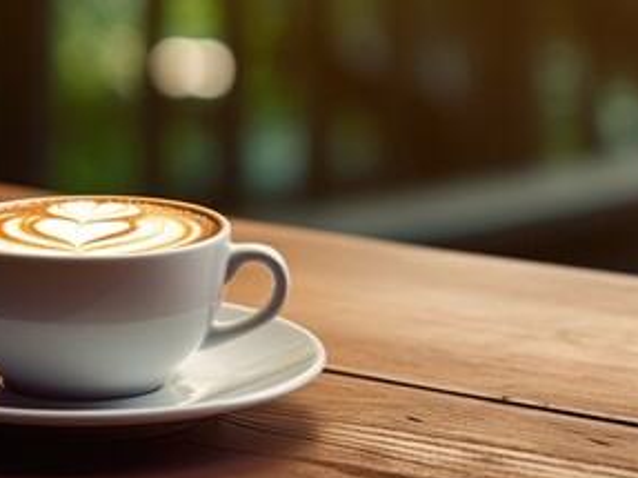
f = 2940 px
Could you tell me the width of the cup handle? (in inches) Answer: about 0.8 inches
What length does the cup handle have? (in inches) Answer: about 1.5 inches
